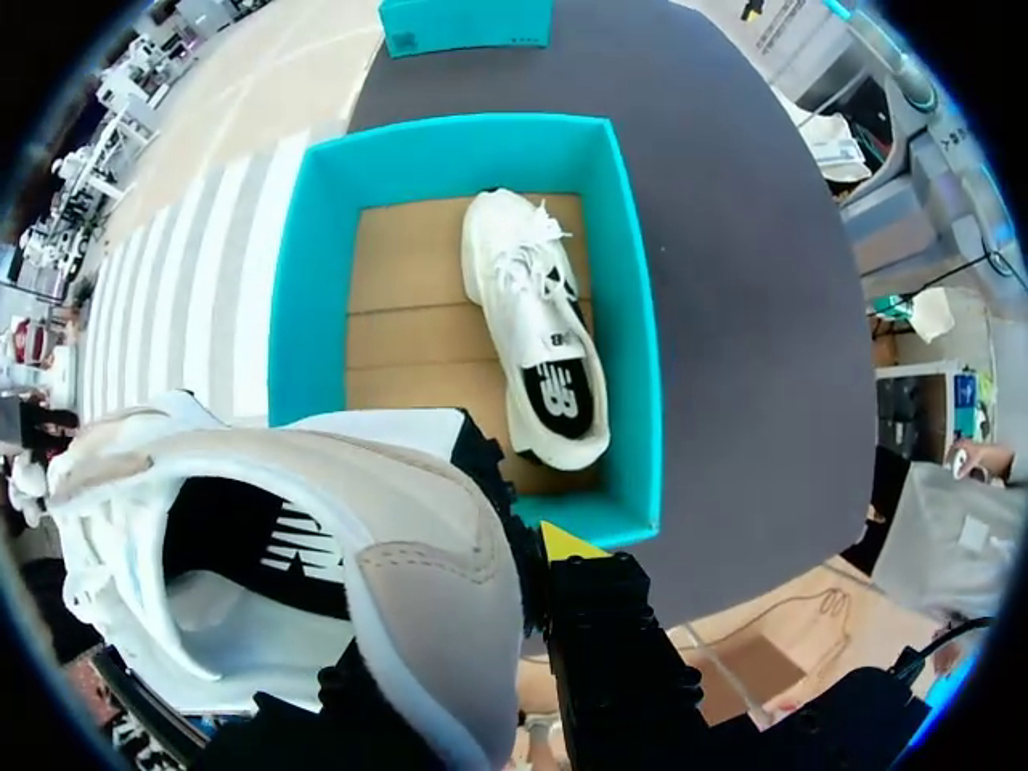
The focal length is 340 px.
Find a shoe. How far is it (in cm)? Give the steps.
Position in the image: (519, 277)
Edges: (494, 341), (582, 317)
Size in pixels = sqrt((582 - 494)**2 + (341 - 317)**2) = 91 px
Real size ~ 7.5 cm
Depth = focal length * real size / size in pixels = 340 * 7.5 / 91 = 28.0 cm
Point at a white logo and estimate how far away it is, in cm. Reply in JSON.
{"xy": [558, 397], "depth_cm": 31.6}
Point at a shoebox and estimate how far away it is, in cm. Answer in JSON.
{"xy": [376, 328], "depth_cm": 35.6}
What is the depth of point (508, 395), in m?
0.351
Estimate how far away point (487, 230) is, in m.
0.292
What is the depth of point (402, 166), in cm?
29.1
